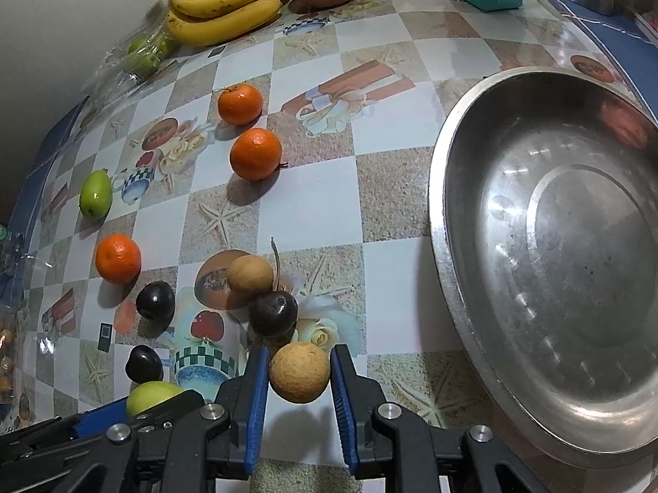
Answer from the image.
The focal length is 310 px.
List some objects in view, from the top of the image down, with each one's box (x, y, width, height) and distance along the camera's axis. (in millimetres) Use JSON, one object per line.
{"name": "clear plastic bag", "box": [83, 0, 96, 114], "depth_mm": 312}
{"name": "green jujube fruit", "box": [79, 170, 34, 49], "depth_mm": 255}

